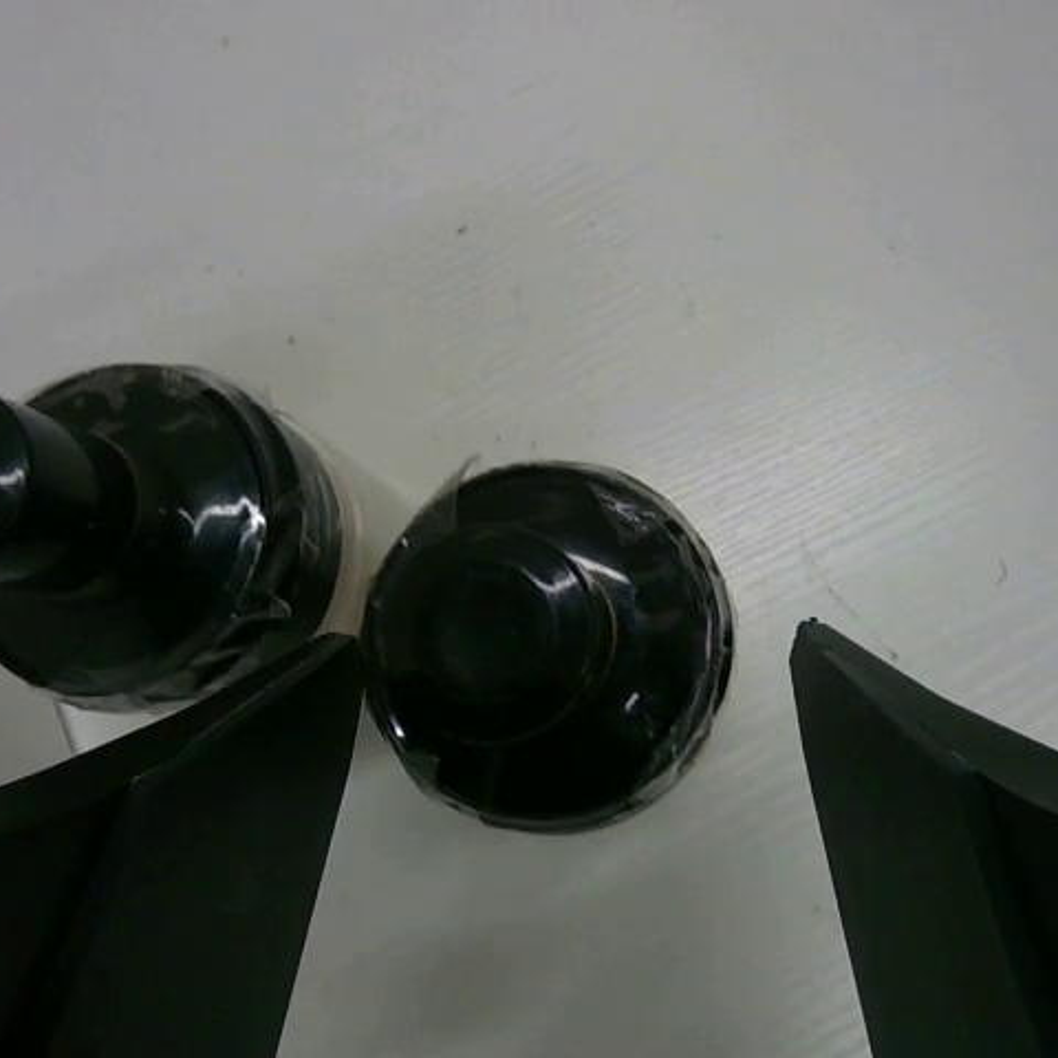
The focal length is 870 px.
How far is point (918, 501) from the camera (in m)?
0.241
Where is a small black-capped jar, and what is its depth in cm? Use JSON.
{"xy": [547, 611], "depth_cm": 12.2}
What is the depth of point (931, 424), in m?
0.244
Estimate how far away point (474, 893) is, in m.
0.227
